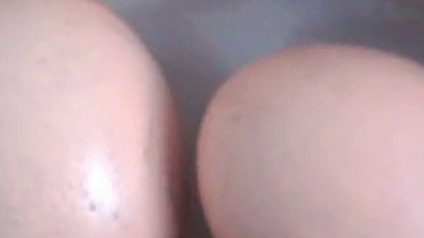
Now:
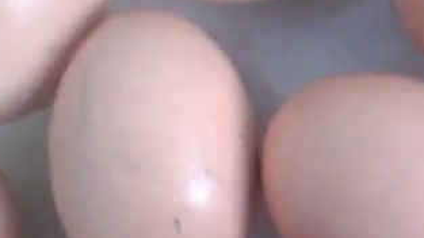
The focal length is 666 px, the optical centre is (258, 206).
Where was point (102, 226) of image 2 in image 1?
out of view
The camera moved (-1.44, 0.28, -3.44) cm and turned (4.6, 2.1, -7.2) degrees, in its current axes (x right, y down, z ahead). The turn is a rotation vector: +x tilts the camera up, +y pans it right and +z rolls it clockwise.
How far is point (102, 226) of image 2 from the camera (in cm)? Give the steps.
In image 1: out of view, so can't triangulate
Depth by eye ≈ 12.2 cm
